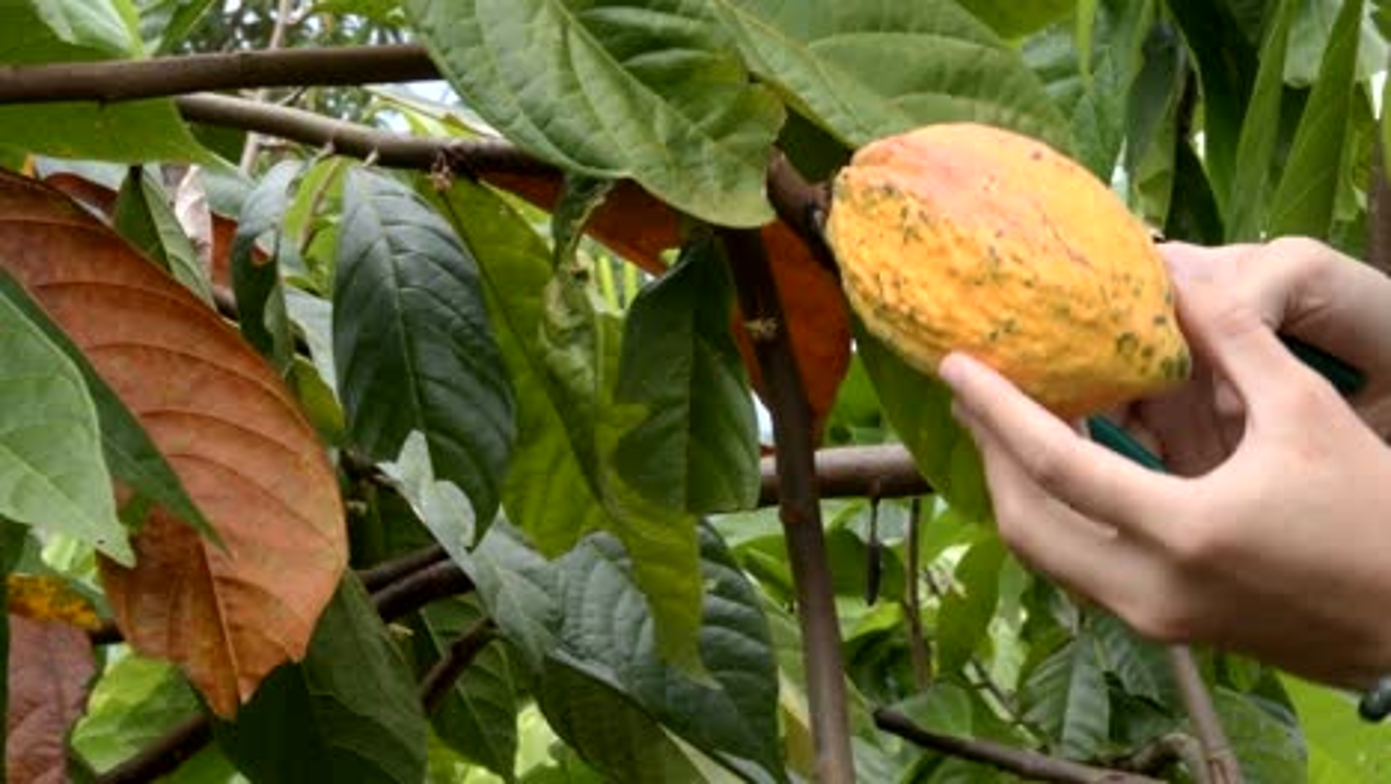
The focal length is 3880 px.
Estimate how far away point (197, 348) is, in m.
1.557
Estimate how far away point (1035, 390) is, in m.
1.357
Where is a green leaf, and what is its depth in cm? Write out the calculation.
Location: (575, 417)
Endpoints: (468, 185), (688, 666)
Size in the image = sqrt((688 - 468)**2 + (666 - 185)**2) = 529 px
True size ~ 21.6 cm
Depth = focal length * true size / size in the image = 3880 * 21.6 / 529 = 158.4 cm
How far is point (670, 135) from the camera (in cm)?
138.3
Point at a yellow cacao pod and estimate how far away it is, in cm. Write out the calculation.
Location: (1006, 265)
Endpoints: (836, 176), (1187, 363)
Size in the image = sqrt((1187 - 836)**2 + (363 - 176)**2) = 398 px
True size ~ 13.8 cm
Depth = focal length * true size / size in the image = 3880 * 13.8 / 398 = 134.5 cm
